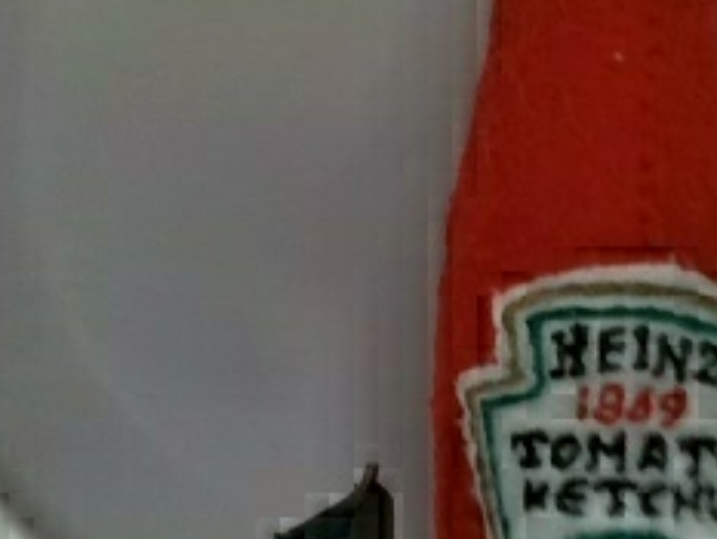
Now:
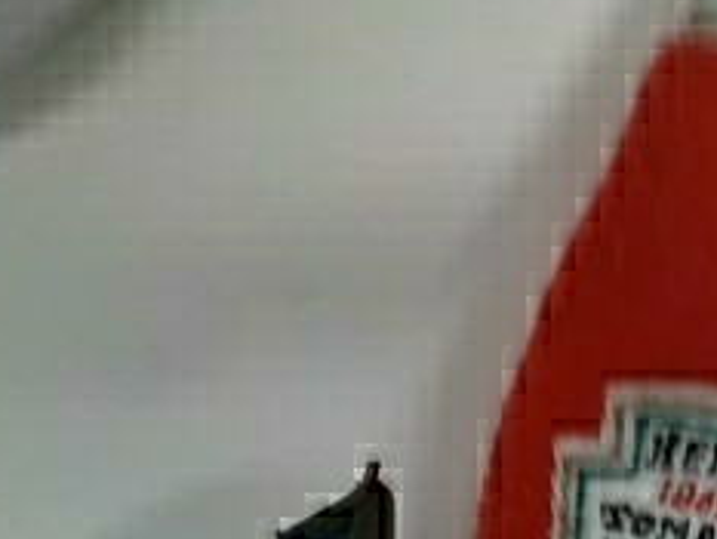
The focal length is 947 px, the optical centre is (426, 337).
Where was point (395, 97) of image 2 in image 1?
out of view
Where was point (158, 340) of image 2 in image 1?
out of view
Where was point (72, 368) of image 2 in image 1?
out of view
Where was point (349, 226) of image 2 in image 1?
out of view
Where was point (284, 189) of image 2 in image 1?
out of view
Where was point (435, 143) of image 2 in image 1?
out of view
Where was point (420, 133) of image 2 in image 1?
out of view
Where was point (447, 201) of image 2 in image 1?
out of view
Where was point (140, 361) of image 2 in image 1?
out of view
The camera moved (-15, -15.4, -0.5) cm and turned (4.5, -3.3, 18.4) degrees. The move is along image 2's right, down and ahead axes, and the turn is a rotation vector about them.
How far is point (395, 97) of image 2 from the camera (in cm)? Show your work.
In image 1: out of view, so can't triangulate
Estimated depth ≈ 22.8 cm
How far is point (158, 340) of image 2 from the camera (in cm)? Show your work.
In image 1: out of view, so can't triangulate
Estimated depth ≈ 22.7 cm
